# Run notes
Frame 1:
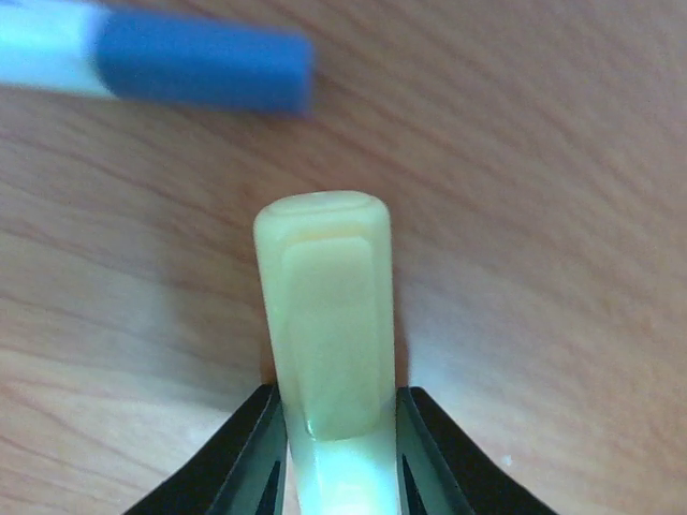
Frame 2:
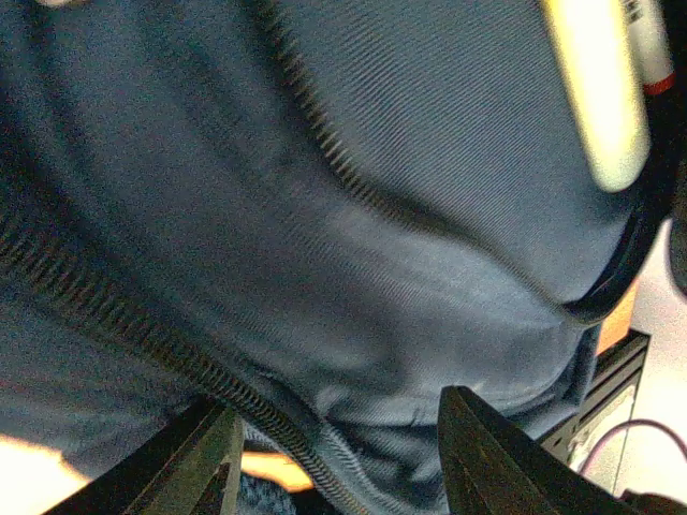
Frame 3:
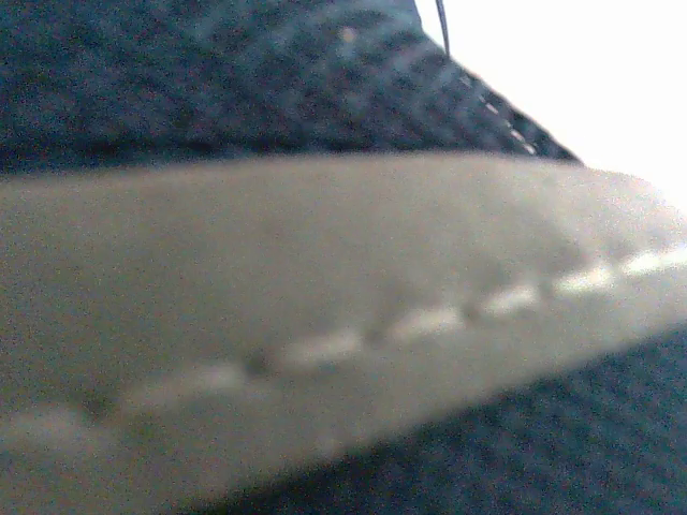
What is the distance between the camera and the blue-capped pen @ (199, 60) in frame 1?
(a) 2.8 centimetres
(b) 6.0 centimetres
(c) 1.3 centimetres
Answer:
(b) 6.0 centimetres
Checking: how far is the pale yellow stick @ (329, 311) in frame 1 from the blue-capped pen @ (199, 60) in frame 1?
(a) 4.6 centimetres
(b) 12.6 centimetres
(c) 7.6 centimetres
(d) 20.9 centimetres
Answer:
(a) 4.6 centimetres
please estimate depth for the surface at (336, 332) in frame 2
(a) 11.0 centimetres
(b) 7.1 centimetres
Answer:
(a) 11.0 centimetres
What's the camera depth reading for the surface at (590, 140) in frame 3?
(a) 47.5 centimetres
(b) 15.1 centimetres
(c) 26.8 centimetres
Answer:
(a) 47.5 centimetres
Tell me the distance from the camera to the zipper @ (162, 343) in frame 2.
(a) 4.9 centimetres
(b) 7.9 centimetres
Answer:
(b) 7.9 centimetres
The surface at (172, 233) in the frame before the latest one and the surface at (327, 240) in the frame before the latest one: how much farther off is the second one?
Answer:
2.1 centimetres
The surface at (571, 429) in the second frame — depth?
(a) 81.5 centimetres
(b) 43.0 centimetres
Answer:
(b) 43.0 centimetres
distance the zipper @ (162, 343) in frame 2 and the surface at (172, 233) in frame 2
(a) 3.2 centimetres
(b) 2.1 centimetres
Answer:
(b) 2.1 centimetres
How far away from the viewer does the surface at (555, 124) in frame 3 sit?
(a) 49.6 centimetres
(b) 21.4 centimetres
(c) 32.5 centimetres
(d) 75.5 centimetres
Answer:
(a) 49.6 centimetres
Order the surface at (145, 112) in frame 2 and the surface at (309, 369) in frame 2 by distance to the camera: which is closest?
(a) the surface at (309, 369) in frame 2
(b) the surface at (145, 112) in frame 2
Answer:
(b) the surface at (145, 112) in frame 2
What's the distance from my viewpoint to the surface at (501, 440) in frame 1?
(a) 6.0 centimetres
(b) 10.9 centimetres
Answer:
(b) 10.9 centimetres
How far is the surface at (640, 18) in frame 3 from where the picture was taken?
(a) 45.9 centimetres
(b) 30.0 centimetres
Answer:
(a) 45.9 centimetres
